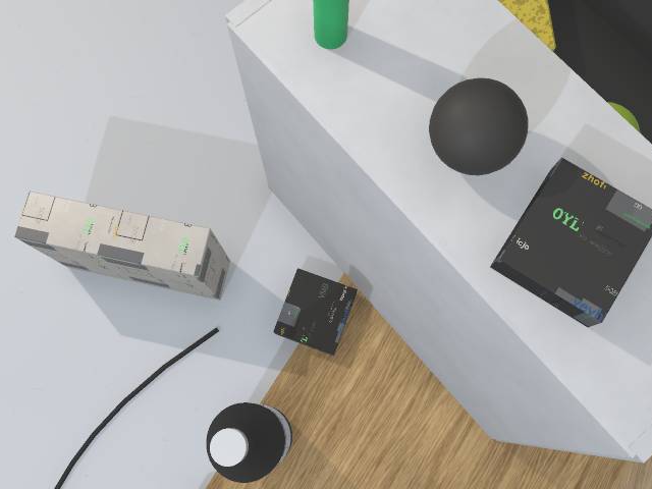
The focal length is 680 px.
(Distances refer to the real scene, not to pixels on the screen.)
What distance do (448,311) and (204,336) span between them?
1.290 ft

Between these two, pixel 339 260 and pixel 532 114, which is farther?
pixel 339 260

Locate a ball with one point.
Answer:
[478,126]

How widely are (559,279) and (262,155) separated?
43.1 cm

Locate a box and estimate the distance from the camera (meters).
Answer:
[577,242], 0.466 meters

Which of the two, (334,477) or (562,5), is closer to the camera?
(562,5)

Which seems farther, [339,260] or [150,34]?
[150,34]

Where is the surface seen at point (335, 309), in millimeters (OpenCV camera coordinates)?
(12, 81, 860)

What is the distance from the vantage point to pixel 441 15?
53.9cm

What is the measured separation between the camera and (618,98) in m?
0.62

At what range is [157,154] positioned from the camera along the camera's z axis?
94.2cm

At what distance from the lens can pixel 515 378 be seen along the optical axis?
560mm

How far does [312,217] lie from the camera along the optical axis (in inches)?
32.01

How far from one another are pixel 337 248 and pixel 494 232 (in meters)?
0.34

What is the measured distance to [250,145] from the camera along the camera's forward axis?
94.5 cm

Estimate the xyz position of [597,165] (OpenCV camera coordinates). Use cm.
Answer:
(19.8, -5.8, 50.8)

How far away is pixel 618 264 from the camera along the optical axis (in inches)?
18.21

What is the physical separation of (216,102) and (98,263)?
0.972 ft

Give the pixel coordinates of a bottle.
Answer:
(249, 441)

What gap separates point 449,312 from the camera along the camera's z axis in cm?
58.8
